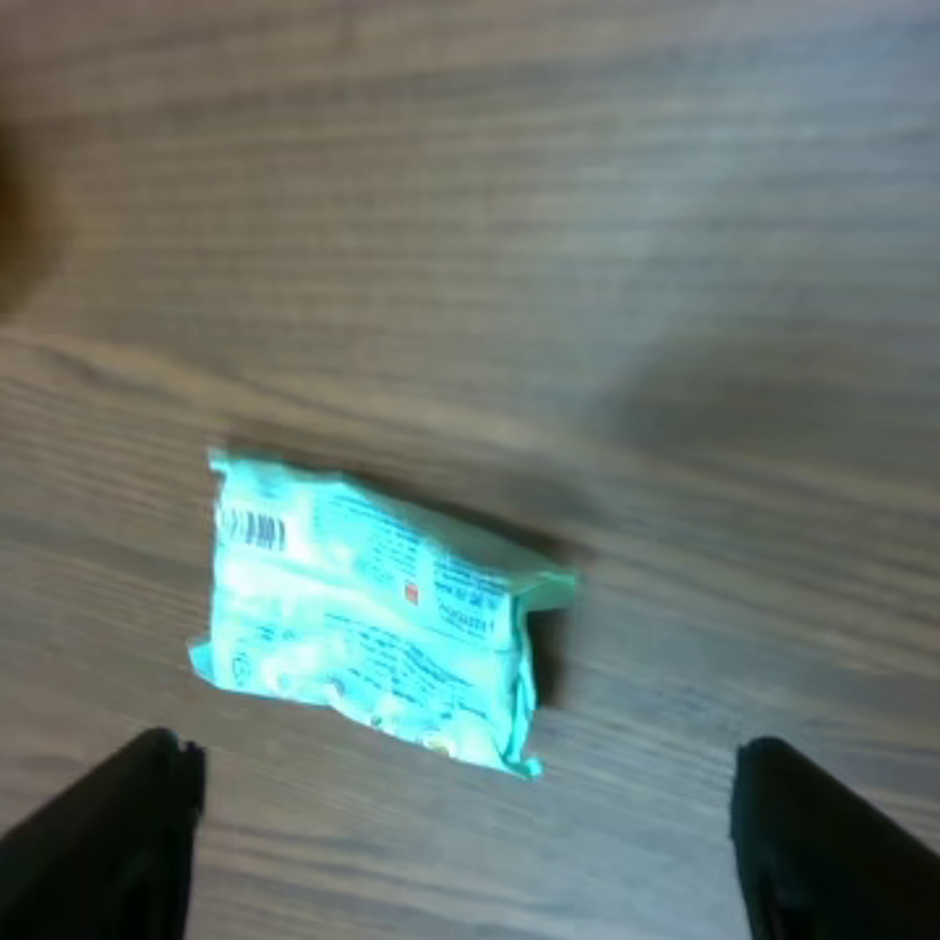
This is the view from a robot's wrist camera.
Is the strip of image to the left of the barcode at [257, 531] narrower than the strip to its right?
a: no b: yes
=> b
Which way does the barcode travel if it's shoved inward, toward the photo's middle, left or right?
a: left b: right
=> b
